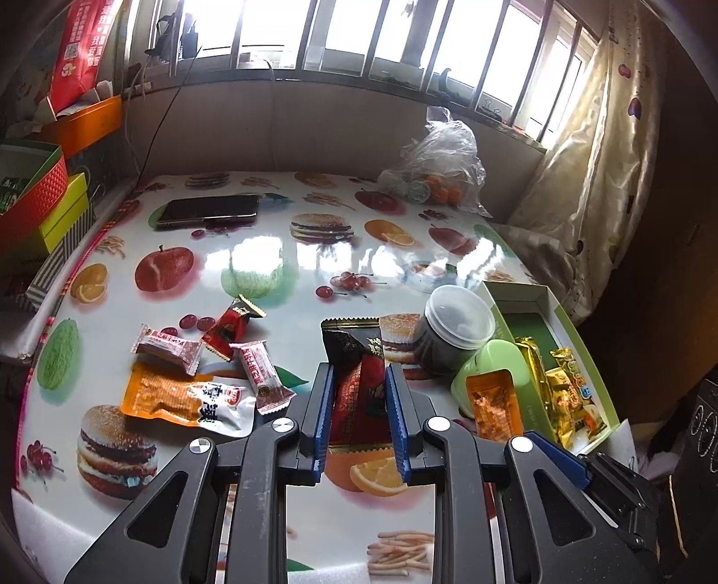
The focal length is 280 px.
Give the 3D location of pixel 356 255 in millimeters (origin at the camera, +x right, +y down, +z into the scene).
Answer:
(-1, -62, 362)

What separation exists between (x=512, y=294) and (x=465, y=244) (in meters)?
0.14

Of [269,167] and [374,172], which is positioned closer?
[269,167]

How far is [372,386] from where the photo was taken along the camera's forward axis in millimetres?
112

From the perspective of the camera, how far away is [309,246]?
354 mm

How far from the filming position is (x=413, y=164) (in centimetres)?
47.7

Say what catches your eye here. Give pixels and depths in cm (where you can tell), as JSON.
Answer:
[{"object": "clear lid", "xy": [453, 332]}, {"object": "phone", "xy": [208, 208], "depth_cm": 36.0}, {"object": "red packet", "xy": [229, 329], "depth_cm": 23.1}, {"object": "orange pouch", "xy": [180, 399], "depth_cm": 17.9}]

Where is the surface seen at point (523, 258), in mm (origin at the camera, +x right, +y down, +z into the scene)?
(447, -118, 644)

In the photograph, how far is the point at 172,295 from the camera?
25.3 centimetres

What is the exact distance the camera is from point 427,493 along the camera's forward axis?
0.18 metres

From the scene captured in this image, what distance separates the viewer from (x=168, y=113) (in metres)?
0.36

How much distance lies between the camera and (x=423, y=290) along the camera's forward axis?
0.34 meters

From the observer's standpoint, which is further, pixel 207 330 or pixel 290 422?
pixel 207 330

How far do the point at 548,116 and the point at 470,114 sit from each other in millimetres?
304

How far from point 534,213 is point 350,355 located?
82.6cm

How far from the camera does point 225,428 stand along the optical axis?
0.18 m

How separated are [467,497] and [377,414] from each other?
0.06m

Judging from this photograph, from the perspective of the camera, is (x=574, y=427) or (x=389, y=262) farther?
(x=389, y=262)
